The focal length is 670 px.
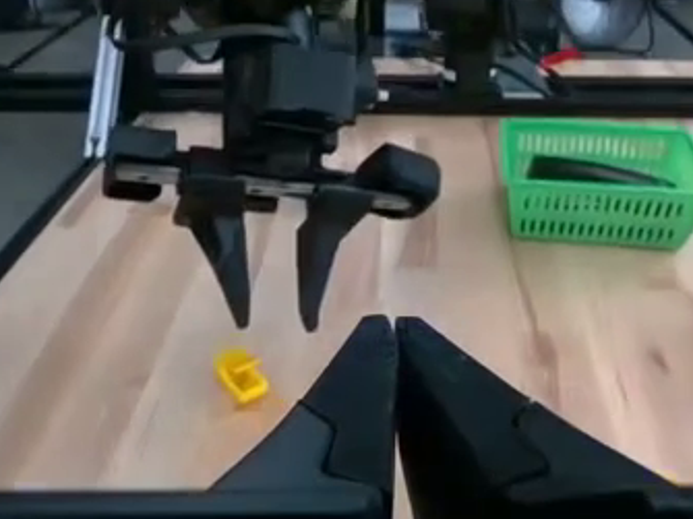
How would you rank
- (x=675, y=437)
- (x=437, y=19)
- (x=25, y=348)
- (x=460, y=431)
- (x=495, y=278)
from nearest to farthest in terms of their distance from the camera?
(x=460, y=431) → (x=675, y=437) → (x=25, y=348) → (x=495, y=278) → (x=437, y=19)

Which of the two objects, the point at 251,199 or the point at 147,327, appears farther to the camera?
the point at 147,327

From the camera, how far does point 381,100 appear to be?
0.713m

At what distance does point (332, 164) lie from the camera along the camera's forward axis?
0.624m

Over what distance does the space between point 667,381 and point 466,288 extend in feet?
0.452

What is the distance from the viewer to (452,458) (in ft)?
0.245

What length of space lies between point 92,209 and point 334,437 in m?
0.547

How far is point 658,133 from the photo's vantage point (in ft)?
1.798

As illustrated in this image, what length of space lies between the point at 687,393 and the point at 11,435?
14.90 inches

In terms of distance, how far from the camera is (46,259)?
19.94 inches

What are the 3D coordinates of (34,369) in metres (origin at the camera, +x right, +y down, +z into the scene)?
(-0.191, 0.067, 0.410)

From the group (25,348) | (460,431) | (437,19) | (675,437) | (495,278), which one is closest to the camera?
(460,431)

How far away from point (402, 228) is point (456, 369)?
17.76 inches

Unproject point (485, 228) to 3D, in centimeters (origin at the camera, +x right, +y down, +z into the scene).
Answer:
(10.9, -2.5, 53.1)

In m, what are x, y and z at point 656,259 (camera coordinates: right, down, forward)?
(0.226, 0.000, 0.491)

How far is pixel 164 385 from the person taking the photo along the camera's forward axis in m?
0.397

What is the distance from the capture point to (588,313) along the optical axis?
44.5 centimetres

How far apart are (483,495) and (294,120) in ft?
0.940

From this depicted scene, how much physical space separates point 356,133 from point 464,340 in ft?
1.055

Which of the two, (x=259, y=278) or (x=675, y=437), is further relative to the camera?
(x=259, y=278)

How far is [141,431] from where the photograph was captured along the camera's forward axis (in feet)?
1.212

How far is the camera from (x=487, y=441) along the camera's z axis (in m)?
0.068

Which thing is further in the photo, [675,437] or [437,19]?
[437,19]
